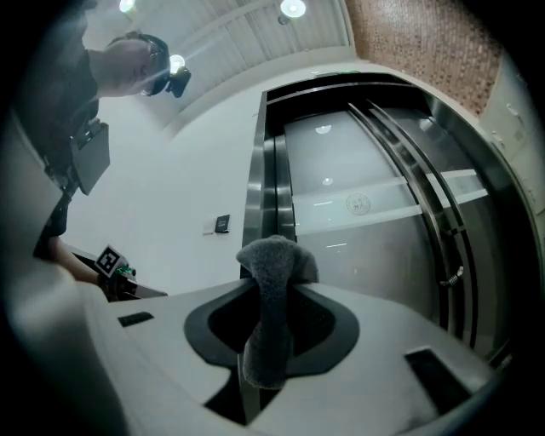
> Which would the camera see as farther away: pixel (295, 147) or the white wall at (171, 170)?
the white wall at (171, 170)
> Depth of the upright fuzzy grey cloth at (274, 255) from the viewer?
9.5 cm
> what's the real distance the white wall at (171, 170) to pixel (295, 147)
146.4 cm
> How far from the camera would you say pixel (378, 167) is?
61.3 cm
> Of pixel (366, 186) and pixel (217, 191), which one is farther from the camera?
pixel (217, 191)
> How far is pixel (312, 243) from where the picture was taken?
59.8 cm
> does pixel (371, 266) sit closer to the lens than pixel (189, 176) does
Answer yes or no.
yes
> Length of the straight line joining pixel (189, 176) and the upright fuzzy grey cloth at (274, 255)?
121.7 cm
